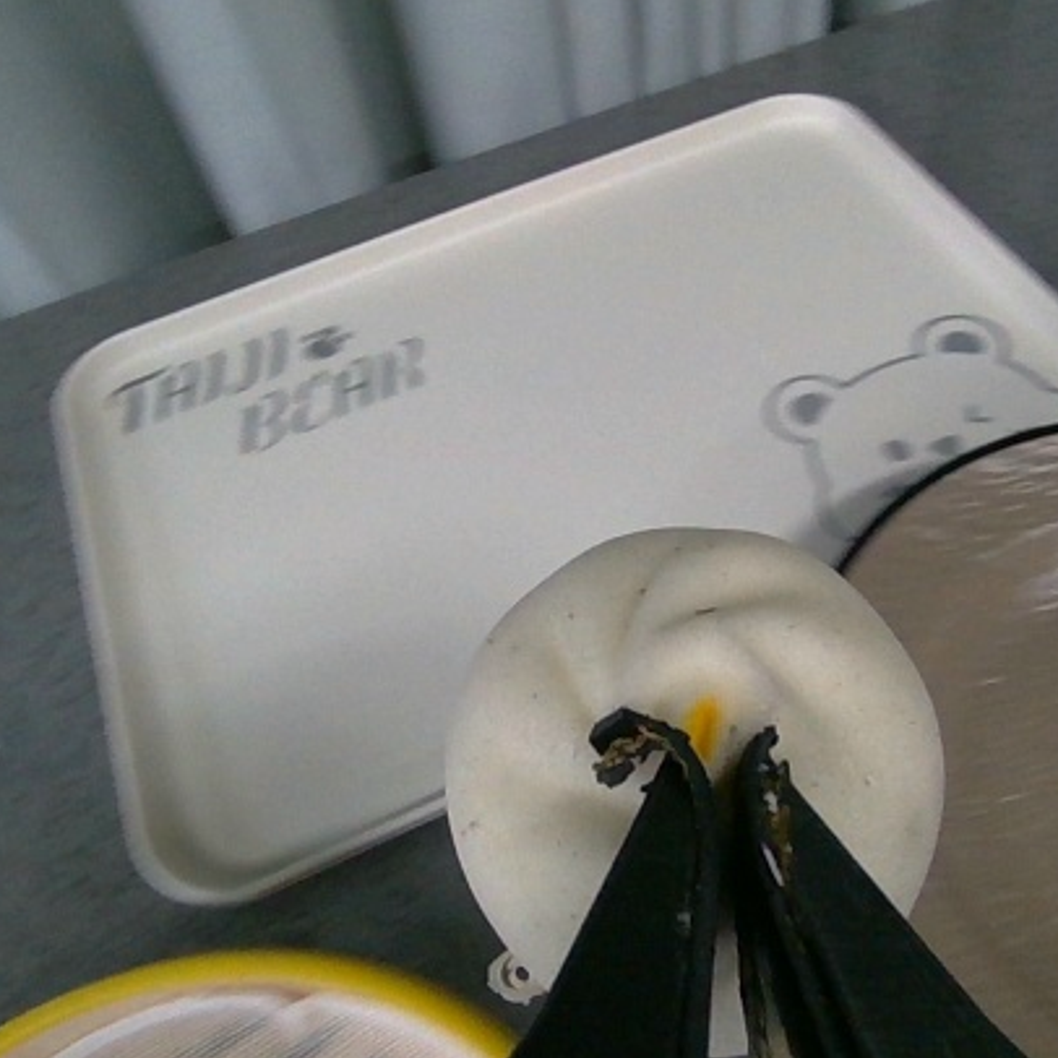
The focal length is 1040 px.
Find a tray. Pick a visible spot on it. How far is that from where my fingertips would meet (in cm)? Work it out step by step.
Where the fingertips would meet: pixel (702, 792), depth ≈ 10.2 cm
Tray: pixel (736, 321), depth ≈ 44.0 cm
Forward = object depth − fingertip depth = 44.0 − 10.2 = 33.8 cm
Right of the fingertips ≈ 4.4 cm
Down from the fingertips ≈ -12.8 cm
Distance = √(forward² + right² + down²) = √(33.8² + 4.4² + (-12.8)²) = 36.4 cm
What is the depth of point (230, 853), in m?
0.317
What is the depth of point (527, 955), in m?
0.103
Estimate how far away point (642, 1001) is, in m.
0.067
